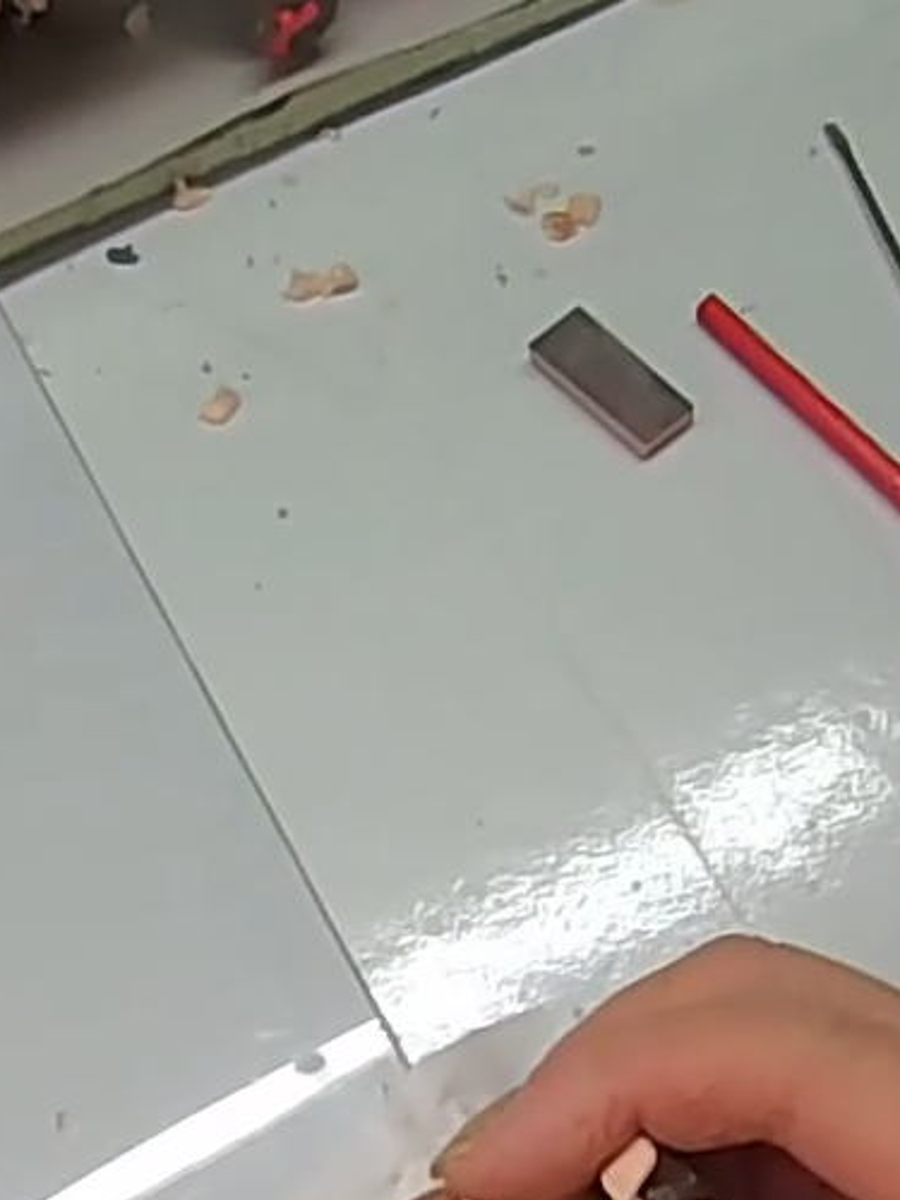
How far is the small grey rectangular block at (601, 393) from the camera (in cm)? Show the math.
Edge pixels: (546, 328), (675, 440)
Real size ≈ 3.5 cm
Size in pixels = √((675 - 546)² + (440 - 328)²) = 171 px
Focal length ≈ 1440 px
Distance = focal length · real size / size in pixels = 1440 · 3.5 / 171 = 29.5 cm
